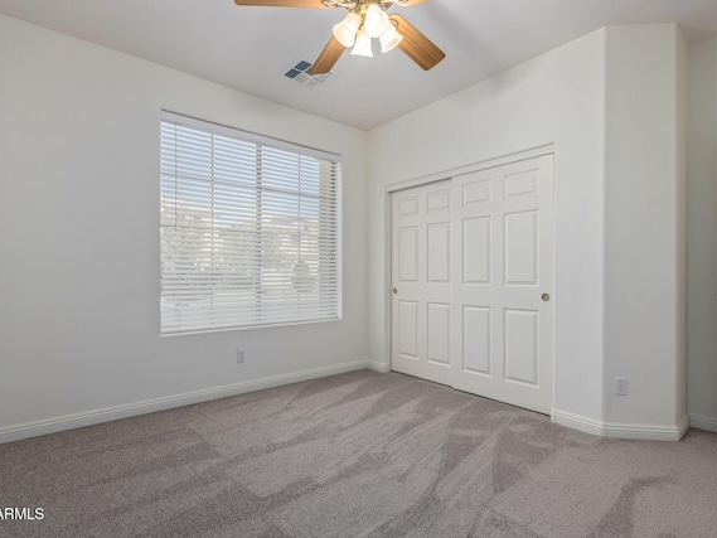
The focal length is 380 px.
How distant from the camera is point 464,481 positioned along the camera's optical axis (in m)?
2.04

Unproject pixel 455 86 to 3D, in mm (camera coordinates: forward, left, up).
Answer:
(3471, -880, 1658)

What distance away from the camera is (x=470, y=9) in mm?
2459

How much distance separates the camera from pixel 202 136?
3371mm

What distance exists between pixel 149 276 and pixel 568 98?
3.50m

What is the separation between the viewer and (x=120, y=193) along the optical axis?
2.92m

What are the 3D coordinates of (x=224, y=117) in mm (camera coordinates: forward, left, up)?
(3451, 1208, 1366)

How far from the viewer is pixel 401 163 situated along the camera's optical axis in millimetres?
4153

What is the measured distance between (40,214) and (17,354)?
3.11 feet

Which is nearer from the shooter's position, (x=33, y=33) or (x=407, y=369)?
(x=33, y=33)

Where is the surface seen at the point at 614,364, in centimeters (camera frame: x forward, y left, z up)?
(266, -177, -67)

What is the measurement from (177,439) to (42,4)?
2934mm

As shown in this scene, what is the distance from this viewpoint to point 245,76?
3.28 m

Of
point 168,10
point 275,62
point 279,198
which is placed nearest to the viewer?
point 168,10

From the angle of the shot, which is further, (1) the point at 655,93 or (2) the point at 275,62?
(2) the point at 275,62

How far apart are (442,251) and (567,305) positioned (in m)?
1.30

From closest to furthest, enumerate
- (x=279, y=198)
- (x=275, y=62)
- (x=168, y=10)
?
(x=168, y=10) → (x=275, y=62) → (x=279, y=198)

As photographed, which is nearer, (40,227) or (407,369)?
(40,227)

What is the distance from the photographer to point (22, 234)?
255 centimetres

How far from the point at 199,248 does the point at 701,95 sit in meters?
4.03

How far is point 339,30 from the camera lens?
2006 millimetres

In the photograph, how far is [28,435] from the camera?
8.37 ft

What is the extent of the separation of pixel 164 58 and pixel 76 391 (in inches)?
102
